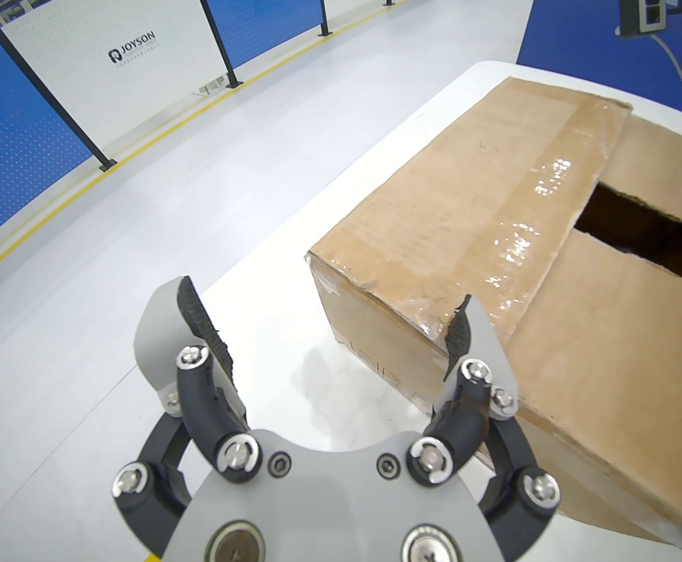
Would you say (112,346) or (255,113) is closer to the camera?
(112,346)

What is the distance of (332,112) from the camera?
6.329 ft

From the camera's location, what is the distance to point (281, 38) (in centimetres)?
257.3

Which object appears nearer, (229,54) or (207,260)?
(207,260)

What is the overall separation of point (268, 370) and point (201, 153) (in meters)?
2.103

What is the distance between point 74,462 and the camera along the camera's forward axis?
839 mm

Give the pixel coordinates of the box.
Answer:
(460, 227)

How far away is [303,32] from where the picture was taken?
8.944 feet

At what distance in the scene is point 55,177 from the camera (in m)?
1.699

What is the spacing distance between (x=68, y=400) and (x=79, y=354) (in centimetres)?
20.6

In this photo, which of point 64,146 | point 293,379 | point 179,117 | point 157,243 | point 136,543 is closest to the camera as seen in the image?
point 293,379

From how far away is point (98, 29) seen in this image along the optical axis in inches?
59.02

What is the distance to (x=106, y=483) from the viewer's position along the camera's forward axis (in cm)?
80.0

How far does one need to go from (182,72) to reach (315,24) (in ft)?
5.697

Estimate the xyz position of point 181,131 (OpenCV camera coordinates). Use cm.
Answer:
(-134.9, -126.6, 207.5)

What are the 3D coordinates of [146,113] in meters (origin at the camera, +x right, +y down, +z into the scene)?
(-1.611, -1.390, 1.978)

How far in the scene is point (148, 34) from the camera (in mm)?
1739

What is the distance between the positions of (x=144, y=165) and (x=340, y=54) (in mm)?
2170
